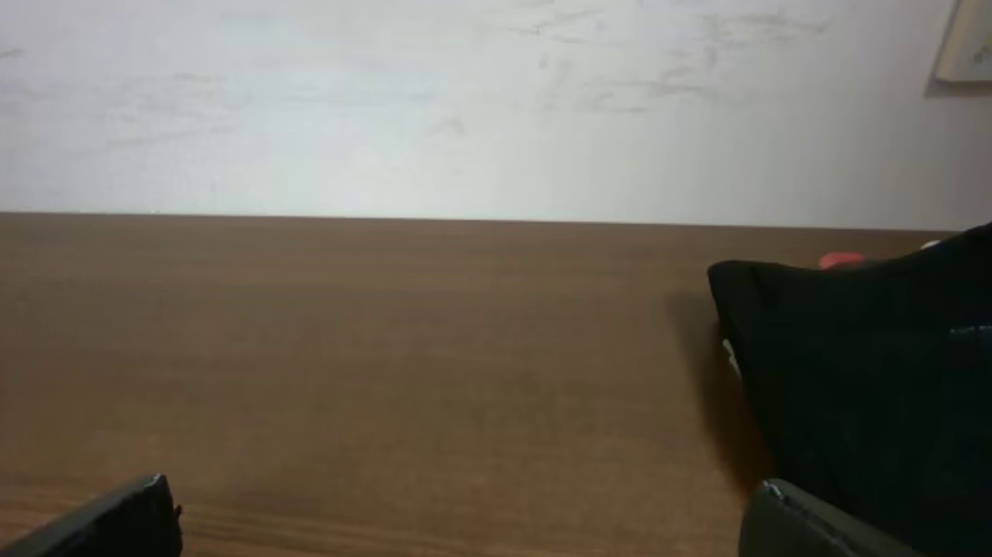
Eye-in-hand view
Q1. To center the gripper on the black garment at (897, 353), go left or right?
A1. right

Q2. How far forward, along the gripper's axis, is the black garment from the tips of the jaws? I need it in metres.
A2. 0.245

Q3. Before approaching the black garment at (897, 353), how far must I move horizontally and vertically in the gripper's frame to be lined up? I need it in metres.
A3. right by 0.265, down by 0.117

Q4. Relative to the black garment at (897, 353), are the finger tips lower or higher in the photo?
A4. lower

